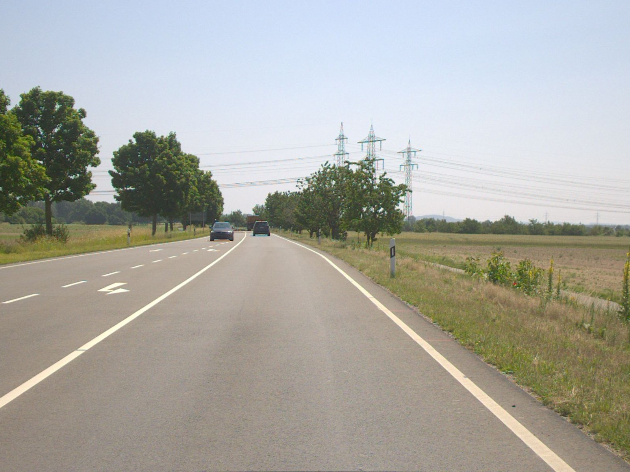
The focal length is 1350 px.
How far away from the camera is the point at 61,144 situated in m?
70.8

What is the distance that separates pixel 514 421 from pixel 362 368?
3.66m

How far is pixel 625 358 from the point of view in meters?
14.7

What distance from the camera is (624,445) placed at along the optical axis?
29.3 feet

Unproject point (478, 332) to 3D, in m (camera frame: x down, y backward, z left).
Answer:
(1.21, -17.09, -2.07)

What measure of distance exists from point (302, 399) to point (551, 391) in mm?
2112

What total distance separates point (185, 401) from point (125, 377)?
6.00ft

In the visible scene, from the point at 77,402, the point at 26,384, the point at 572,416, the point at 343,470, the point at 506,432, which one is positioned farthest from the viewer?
the point at 26,384

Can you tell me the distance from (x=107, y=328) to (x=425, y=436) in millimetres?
9648

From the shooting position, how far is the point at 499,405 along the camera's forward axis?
11.0 metres

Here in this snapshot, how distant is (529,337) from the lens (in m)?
17.0

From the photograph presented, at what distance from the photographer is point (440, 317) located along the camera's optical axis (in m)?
20.6

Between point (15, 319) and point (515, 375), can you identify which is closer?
point (515, 375)

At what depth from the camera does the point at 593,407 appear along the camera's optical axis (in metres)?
10.4

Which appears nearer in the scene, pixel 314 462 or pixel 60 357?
pixel 314 462

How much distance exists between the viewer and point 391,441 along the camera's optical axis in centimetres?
921

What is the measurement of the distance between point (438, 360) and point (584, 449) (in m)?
5.57

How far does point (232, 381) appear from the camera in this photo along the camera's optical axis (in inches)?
495

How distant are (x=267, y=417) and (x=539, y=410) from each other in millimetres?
2200

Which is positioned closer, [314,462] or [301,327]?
[314,462]

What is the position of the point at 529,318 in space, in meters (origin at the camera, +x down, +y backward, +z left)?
(1.23, -20.21, -3.20)

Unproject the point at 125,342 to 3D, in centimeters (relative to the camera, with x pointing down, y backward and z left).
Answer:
(129, -1639, 230)

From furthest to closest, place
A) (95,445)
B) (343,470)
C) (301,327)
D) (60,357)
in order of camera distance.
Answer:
1. (301,327)
2. (60,357)
3. (95,445)
4. (343,470)
